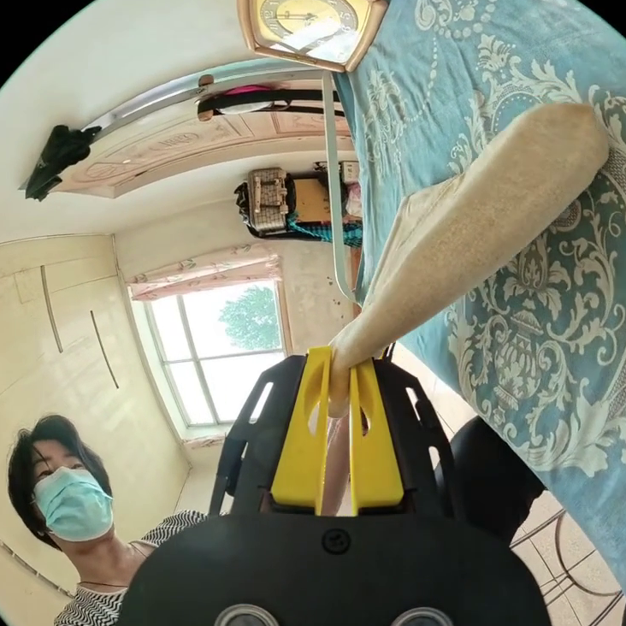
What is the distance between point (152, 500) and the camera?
2196mm

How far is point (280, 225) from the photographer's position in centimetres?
188.6

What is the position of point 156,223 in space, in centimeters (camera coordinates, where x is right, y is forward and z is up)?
(-184.0, 245.7, 110.8)

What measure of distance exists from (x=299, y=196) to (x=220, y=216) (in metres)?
1.063

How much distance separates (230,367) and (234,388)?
357 mm

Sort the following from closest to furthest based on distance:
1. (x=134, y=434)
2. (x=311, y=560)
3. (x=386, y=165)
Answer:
1. (x=311, y=560)
2. (x=386, y=165)
3. (x=134, y=434)

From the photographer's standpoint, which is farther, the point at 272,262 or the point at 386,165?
the point at 272,262

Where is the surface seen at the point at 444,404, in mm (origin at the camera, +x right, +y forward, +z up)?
(722, 1123, -486)

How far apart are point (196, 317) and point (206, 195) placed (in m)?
1.528

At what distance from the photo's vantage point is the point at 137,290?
2636 millimetres

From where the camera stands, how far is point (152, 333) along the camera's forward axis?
3.056 metres

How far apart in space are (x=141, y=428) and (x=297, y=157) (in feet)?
11.695

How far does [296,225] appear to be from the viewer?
195.1 cm

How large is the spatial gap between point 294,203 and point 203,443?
11.528 ft

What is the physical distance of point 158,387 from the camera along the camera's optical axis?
3.048m

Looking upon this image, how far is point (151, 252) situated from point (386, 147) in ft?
9.741

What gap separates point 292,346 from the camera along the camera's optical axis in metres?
2.912

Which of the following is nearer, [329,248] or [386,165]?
[386,165]

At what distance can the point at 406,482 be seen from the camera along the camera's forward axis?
0.052 m

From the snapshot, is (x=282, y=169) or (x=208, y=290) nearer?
(x=282, y=169)

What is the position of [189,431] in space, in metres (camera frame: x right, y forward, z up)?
(-2.096, 3.364, -1.843)

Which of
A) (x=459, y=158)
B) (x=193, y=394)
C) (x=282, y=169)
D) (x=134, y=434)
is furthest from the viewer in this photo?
(x=193, y=394)

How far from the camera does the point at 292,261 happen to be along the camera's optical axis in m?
2.650
